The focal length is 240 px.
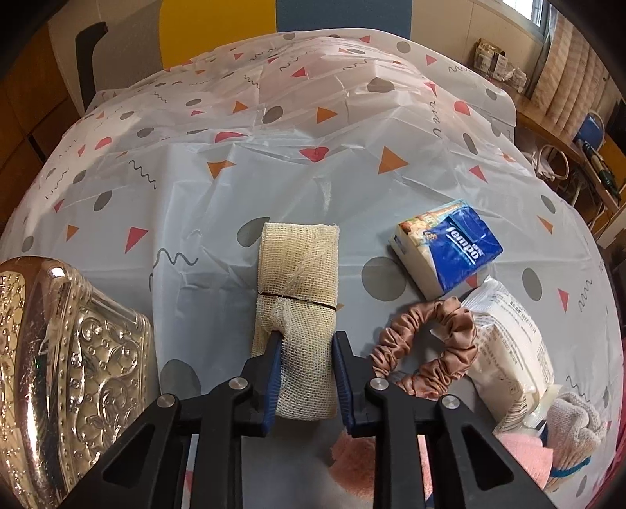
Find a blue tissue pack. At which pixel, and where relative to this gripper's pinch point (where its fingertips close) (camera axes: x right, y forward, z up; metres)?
[450,247], offset (0.088, 0.001, 0.053)

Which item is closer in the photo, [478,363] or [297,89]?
[478,363]

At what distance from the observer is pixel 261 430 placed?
0.203 ft

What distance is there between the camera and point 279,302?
0.387 feet

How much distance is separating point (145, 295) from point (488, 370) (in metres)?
0.23

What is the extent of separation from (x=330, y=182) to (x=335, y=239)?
2.41 inches

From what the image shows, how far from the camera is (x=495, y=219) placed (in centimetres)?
17.3

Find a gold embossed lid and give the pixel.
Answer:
(59, 364)

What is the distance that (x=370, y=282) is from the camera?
0.15 m

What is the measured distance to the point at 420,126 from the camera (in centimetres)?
17.9

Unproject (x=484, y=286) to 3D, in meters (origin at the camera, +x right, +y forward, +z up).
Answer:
(0.130, 0.142, -0.010)

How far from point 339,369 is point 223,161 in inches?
7.97

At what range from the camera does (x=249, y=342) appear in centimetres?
13.4

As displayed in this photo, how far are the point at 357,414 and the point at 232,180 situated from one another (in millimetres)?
192

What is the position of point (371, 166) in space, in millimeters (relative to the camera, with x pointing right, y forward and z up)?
(50, 173, 84)

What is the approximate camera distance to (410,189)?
17.9cm

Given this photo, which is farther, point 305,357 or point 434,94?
point 434,94

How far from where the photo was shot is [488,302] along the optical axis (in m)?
0.12

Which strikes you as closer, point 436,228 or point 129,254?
point 436,228
